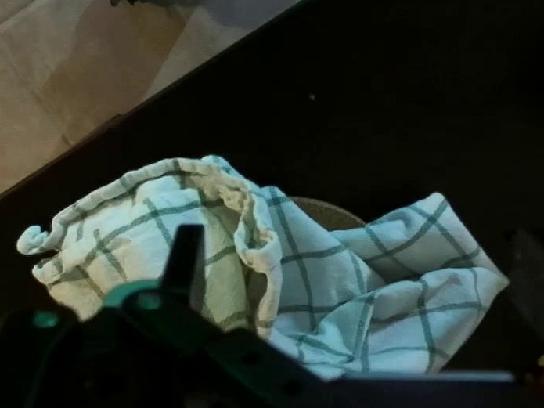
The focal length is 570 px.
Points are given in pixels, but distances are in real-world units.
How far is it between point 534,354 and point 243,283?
9.98 inches

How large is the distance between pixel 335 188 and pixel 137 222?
13.7cm

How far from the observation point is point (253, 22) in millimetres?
1060

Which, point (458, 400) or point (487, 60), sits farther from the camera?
point (487, 60)

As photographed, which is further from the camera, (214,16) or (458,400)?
(214,16)

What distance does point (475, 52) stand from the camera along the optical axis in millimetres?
375

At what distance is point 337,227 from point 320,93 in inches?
3.54

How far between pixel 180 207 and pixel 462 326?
0.607 feet

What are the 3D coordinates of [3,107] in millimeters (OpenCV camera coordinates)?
(-506, -182, 1057)

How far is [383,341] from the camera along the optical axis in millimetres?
348

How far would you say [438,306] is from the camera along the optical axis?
366mm

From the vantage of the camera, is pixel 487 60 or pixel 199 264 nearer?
pixel 199 264

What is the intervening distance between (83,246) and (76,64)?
2.663 ft

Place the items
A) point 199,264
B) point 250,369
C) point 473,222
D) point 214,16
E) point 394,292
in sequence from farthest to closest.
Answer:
point 214,16, point 473,222, point 394,292, point 199,264, point 250,369

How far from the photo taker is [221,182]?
349mm

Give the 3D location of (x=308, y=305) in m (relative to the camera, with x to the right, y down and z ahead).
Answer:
(0.023, 0.065, 0.372)

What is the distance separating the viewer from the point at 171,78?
42.27 inches

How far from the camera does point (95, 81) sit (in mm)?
1061

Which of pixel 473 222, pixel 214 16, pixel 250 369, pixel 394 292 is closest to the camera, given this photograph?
pixel 250 369

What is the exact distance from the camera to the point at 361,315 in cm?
34.4

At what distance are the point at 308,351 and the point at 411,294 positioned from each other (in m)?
0.081

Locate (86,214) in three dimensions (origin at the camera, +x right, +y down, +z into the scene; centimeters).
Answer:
(-11.8, 0.7, 36.0)

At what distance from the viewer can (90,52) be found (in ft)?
3.431
